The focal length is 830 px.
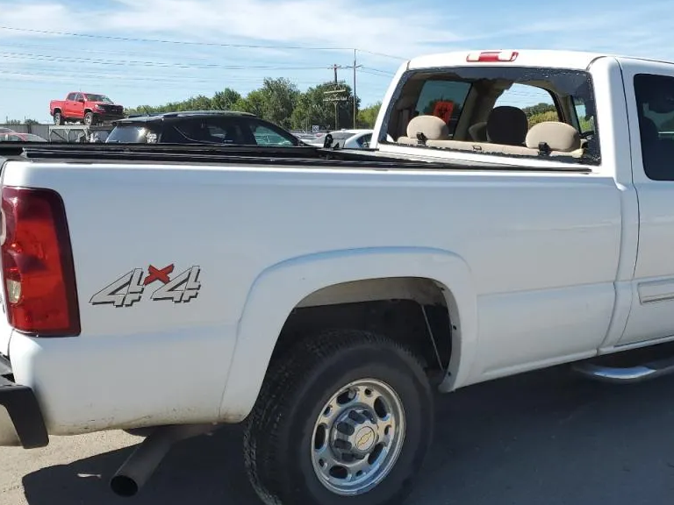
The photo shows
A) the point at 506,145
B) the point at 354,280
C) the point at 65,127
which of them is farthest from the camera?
the point at 65,127

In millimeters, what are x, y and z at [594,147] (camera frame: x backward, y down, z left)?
(-4304, -552, -1355)

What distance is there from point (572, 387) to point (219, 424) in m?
2.90

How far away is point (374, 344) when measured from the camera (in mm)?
3317

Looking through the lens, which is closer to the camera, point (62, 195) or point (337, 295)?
point (62, 195)

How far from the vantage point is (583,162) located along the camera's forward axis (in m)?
4.34

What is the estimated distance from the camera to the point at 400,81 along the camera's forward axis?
5.71 m

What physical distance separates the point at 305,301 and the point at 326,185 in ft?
1.51

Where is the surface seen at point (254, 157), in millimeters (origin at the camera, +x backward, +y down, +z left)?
(-4486, -505, 433)

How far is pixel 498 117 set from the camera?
546 cm

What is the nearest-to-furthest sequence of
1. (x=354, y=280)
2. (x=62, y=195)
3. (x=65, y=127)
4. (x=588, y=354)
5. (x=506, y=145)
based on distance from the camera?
(x=62, y=195) < (x=354, y=280) < (x=588, y=354) < (x=506, y=145) < (x=65, y=127)

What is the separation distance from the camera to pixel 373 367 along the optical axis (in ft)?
10.9

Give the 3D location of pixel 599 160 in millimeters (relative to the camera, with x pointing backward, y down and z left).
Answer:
(-4230, -476, -1361)

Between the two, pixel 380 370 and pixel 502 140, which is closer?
pixel 380 370

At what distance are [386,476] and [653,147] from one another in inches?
89.4

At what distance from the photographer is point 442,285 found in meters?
3.45

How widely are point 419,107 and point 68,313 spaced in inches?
141

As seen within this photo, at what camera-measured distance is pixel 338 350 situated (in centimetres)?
321

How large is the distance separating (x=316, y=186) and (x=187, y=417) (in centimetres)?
94

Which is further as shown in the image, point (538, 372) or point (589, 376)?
point (538, 372)

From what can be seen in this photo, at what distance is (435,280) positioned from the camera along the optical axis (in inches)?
134

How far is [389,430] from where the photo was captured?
11.5 feet

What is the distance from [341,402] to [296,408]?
0.31 meters
